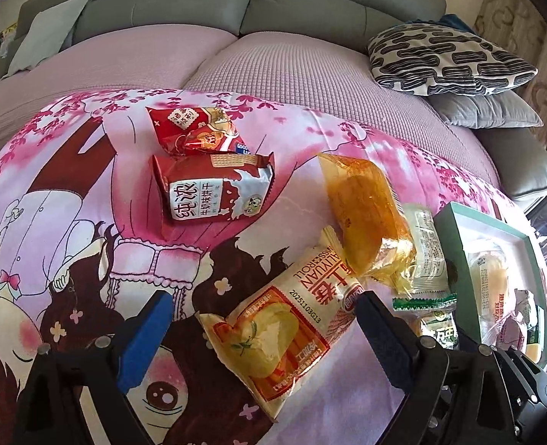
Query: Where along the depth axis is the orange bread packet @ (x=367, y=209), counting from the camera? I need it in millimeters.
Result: 136
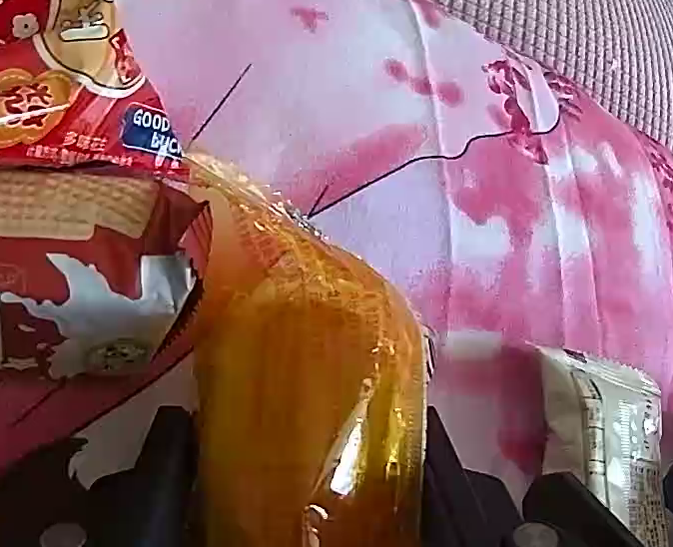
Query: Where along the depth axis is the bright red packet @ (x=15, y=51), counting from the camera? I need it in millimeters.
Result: 96
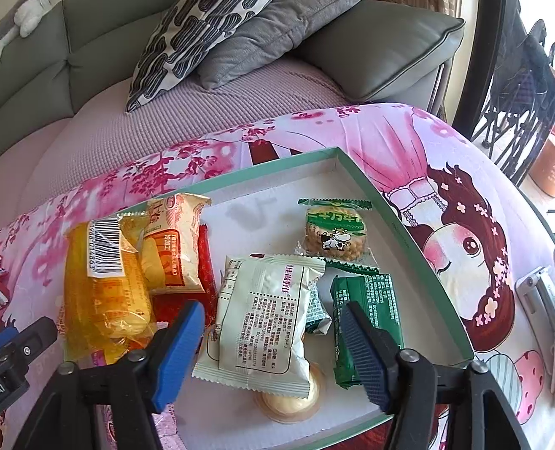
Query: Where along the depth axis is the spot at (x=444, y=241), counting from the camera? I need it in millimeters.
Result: 204
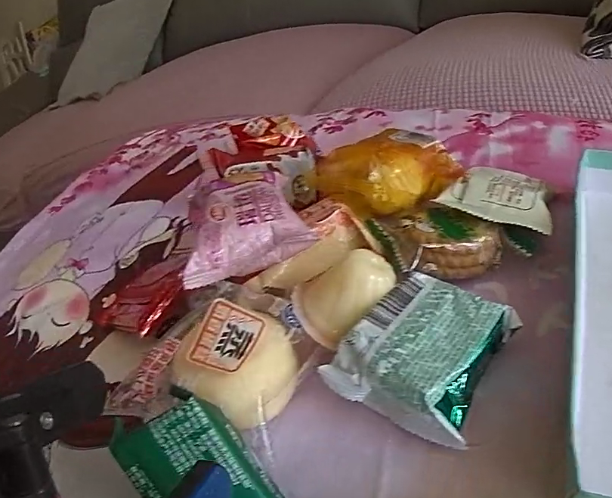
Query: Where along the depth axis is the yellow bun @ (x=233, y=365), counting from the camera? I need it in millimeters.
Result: 183
